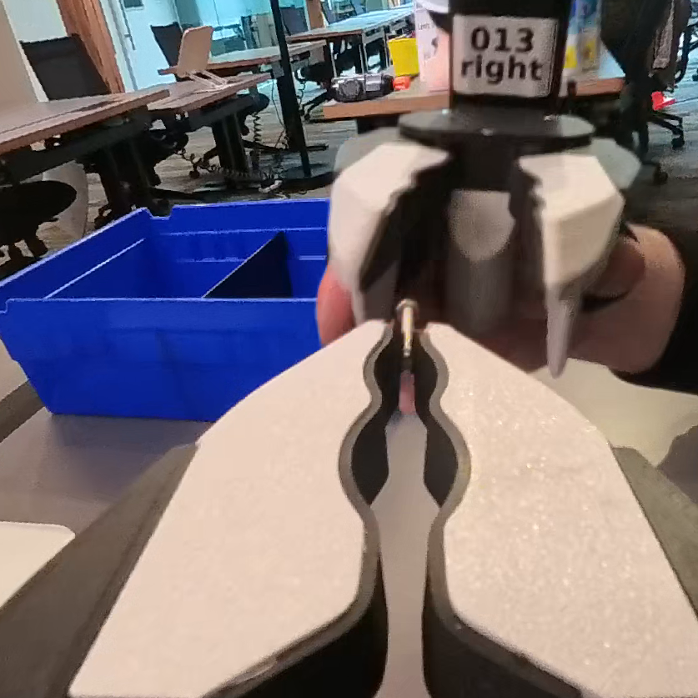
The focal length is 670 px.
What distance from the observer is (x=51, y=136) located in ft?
7.91

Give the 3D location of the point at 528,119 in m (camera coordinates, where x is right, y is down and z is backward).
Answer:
(0.069, -0.086, -0.253)

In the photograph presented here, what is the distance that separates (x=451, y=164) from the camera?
0.22 metres

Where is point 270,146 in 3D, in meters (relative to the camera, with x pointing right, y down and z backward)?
(-0.543, -1.476, -5.077)

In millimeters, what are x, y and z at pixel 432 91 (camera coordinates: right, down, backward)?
(226, -668, -1772)

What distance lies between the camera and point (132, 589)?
2.92 inches

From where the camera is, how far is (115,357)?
0.48 metres

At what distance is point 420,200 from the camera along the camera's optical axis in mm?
204

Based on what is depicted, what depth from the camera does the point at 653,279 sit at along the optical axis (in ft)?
0.99

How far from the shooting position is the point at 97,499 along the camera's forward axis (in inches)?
17.11

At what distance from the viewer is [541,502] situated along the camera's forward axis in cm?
8.2

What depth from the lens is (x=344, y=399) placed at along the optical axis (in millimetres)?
103
